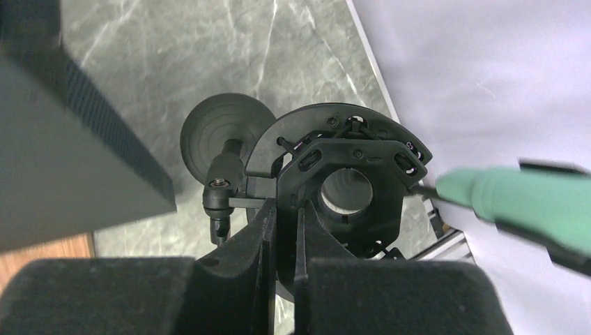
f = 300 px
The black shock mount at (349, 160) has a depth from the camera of 0.130 metres.
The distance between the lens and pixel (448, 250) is 0.510 metres.
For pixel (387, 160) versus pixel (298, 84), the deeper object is pixel (298, 84).
